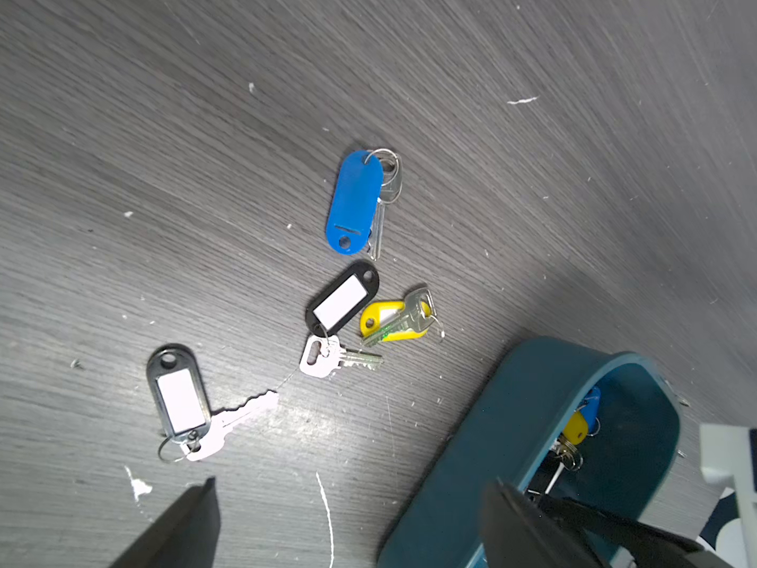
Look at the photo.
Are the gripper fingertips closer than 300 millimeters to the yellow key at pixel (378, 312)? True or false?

True

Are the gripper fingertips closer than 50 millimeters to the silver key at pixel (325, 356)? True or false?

False

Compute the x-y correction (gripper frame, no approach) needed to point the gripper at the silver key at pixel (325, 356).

Left by 9 millimeters, then down by 26 millimeters

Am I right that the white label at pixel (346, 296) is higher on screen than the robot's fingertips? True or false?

True

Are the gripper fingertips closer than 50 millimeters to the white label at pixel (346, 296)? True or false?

False

